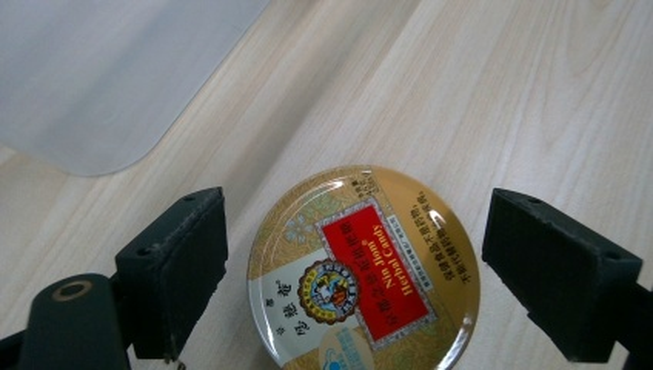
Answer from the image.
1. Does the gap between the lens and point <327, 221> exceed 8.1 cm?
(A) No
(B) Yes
(B)
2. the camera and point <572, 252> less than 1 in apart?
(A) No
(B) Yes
(A)
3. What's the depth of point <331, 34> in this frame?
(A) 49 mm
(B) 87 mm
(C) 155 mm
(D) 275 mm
(C)
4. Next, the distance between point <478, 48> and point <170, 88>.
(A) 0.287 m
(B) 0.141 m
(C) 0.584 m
(B)
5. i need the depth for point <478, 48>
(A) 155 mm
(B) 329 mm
(A)
